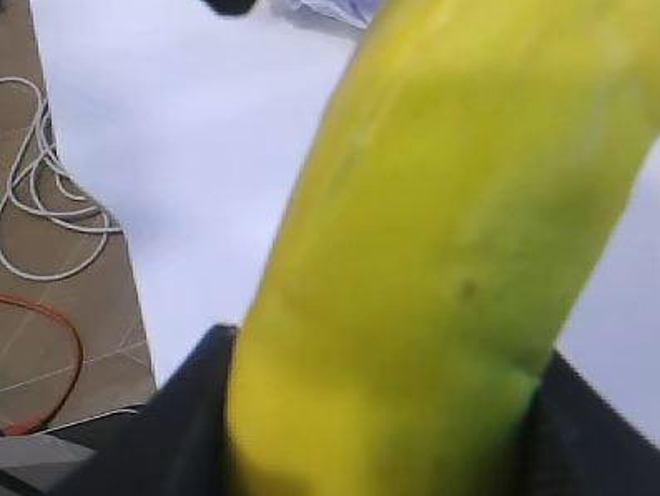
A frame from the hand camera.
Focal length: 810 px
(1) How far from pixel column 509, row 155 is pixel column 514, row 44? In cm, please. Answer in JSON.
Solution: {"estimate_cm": 1.0}
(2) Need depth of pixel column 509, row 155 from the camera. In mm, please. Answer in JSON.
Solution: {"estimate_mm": 75}
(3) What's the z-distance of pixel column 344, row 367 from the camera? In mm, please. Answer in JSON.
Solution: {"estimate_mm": 81}
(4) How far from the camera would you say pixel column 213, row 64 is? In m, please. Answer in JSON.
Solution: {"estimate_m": 0.461}
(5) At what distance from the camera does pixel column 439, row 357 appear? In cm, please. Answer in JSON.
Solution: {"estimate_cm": 8.1}
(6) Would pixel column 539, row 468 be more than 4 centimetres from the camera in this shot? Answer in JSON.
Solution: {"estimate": true}
